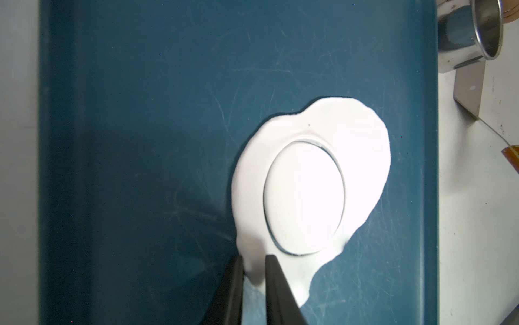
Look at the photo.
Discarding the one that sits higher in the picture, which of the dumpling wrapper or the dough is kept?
the dumpling wrapper
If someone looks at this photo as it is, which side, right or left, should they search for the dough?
right
